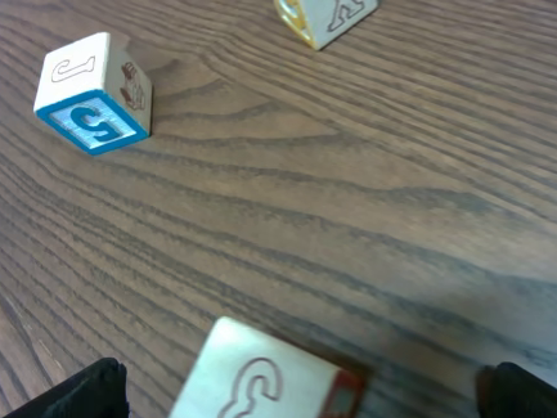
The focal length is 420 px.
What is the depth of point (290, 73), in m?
0.164
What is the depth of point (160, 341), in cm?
13.1
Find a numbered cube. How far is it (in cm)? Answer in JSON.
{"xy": [93, 100], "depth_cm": 15.1}
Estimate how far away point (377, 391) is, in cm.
10.8
